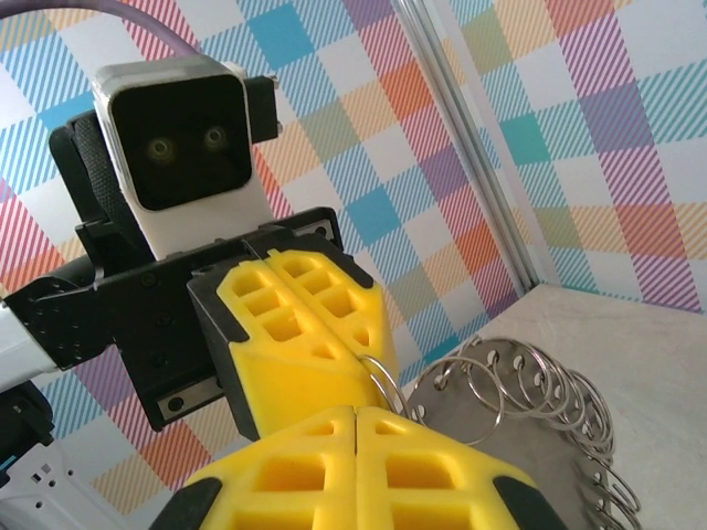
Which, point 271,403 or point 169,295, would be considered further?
point 169,295

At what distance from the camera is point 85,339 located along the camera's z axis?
25.2 centimetres

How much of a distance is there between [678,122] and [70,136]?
63.7cm

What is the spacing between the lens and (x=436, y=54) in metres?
0.806

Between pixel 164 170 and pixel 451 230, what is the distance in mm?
788

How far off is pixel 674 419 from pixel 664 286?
25.3 cm

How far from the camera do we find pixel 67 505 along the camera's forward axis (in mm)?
403

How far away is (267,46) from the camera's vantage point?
2.391 ft

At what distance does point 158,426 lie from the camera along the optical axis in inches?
6.67

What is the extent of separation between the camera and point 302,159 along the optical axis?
2.520ft

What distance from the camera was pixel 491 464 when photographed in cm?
6.6

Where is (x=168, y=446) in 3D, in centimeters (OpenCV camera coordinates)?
(-30.8, 30.9, 73.8)

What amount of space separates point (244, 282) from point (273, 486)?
0.258ft

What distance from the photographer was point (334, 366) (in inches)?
4.27

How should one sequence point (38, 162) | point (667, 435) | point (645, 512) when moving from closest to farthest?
1. point (645, 512)
2. point (667, 435)
3. point (38, 162)

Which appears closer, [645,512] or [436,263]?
[645,512]

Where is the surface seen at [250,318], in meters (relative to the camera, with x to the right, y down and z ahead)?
(-0.028, 0.015, 0.124)
